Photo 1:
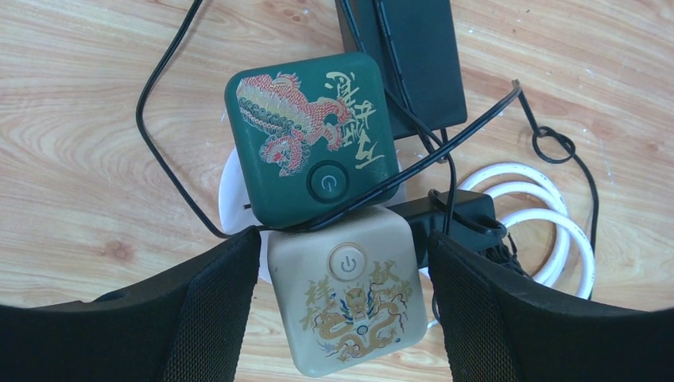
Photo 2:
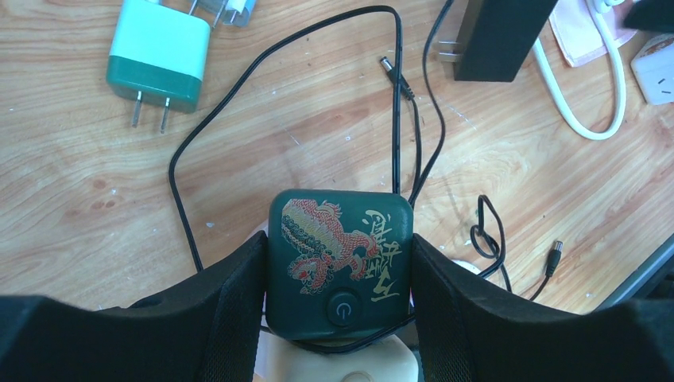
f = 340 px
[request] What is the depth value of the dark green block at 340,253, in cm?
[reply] 12.7 centimetres, roughly.
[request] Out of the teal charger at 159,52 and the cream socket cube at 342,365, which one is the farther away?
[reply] The teal charger is farther.
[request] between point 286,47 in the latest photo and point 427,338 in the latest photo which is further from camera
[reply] Point 286,47 in the latest photo sits farther back.
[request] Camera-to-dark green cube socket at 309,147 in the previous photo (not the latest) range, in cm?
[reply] About 12.0 centimetres.
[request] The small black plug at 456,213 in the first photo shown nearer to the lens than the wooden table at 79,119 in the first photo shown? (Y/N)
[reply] Y
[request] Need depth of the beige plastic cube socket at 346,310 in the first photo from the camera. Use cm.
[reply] I'd say 12.9 centimetres.
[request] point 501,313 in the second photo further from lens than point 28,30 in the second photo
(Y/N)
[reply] N
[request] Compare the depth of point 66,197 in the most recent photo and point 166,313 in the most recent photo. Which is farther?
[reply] Point 66,197 in the most recent photo sits farther back.
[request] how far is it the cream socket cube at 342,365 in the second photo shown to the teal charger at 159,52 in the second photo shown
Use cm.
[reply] approx 16.4 centimetres
